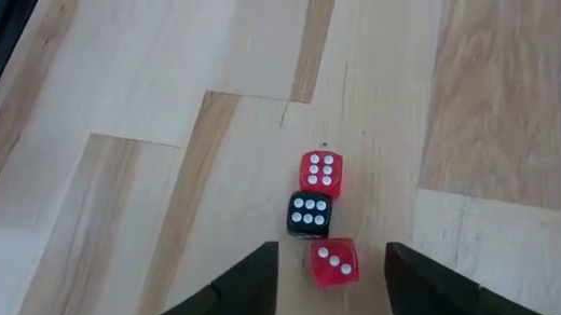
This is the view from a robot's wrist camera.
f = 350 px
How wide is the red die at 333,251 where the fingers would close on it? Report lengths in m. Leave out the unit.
0.014

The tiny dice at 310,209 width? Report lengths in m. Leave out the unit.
0.014

